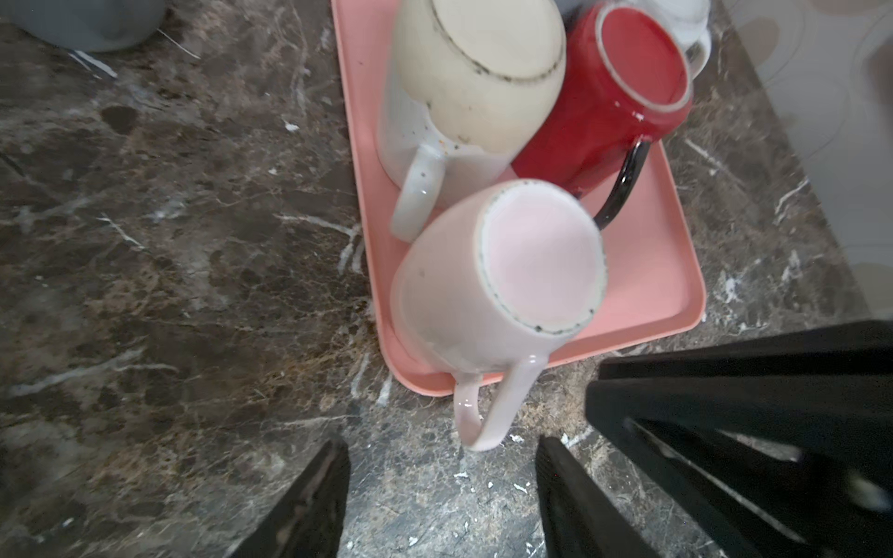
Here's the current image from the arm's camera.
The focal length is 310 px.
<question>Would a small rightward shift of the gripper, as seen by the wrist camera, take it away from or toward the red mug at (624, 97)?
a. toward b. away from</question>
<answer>a. toward</answer>
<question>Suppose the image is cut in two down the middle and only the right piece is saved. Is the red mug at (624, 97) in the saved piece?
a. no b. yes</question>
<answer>b. yes</answer>
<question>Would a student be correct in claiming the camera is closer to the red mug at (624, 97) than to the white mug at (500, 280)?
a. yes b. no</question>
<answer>b. no</answer>
